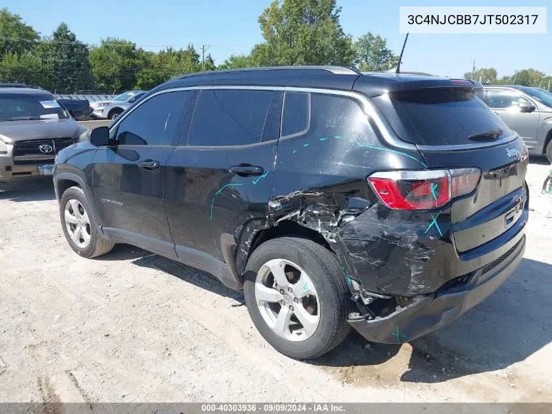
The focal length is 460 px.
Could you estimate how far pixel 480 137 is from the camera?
2925 millimetres

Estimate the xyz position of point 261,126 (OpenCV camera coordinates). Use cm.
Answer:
(-10, -56, 322)

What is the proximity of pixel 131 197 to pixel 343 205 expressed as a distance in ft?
7.41

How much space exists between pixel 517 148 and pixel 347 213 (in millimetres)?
1411

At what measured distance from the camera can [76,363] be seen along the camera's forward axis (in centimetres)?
318

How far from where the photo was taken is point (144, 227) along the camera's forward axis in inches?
164

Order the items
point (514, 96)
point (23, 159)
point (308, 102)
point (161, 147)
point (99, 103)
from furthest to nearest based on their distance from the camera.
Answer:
point (99, 103), point (514, 96), point (23, 159), point (161, 147), point (308, 102)

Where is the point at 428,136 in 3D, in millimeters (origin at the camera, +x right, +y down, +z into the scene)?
(884, -409, 2659)

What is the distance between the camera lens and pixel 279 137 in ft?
10.1

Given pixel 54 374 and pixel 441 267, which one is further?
pixel 54 374

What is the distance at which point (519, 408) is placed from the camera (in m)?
2.66

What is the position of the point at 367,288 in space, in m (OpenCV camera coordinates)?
(0.53, 0.47, 2.65)

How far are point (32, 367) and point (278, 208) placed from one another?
202 cm

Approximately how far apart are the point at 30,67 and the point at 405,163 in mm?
61373

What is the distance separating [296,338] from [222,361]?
0.55m

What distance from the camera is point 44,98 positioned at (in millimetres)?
9269

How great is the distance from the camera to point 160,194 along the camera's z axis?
3.86 meters

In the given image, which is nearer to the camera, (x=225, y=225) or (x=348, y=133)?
(x=348, y=133)

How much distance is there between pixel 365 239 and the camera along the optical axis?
2588 millimetres

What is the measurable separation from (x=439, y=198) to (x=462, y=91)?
1.09 m

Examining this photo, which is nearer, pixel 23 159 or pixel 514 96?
pixel 23 159

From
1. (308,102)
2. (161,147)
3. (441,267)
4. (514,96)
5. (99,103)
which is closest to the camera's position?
(441,267)

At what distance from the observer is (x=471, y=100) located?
3235mm
